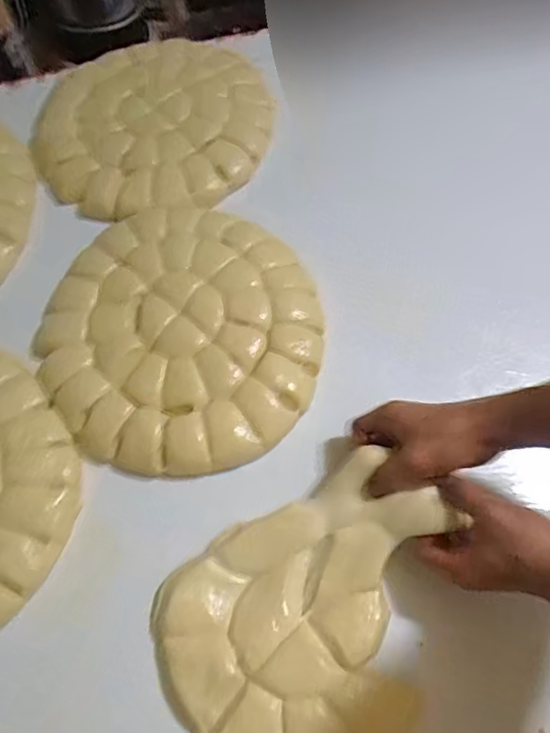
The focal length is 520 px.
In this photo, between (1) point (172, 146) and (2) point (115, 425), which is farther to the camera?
(1) point (172, 146)

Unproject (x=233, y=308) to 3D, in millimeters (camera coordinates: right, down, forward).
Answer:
(-47, -64, 579)

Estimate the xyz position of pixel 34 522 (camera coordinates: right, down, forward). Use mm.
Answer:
(-234, 152, 506)

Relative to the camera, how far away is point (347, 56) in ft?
1.79

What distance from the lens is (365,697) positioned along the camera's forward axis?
446 mm

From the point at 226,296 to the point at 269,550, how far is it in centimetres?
27.4

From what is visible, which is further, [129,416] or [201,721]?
[129,416]

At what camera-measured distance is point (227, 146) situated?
696 mm

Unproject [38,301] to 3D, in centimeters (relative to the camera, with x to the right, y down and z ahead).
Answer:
(-30.1, -8.2, 66.1)

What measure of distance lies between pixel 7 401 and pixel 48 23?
4.369ft

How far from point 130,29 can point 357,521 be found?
154.8 centimetres

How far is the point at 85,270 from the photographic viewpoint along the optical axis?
0.62 metres

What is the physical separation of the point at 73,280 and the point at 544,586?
56.5cm

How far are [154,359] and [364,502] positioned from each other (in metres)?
0.27

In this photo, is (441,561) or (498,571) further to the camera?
(441,561)

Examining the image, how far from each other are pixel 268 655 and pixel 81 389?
32.3cm

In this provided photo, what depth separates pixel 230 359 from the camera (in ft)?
1.84

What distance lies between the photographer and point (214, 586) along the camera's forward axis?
483mm

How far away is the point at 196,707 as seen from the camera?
0.44 metres

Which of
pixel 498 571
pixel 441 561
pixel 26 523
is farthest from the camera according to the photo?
pixel 26 523

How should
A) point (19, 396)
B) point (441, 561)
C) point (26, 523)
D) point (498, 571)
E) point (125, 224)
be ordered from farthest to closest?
point (125, 224) > point (19, 396) > point (26, 523) > point (441, 561) > point (498, 571)

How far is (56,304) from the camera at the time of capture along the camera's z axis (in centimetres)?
61.0

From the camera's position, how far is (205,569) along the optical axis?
0.49 metres
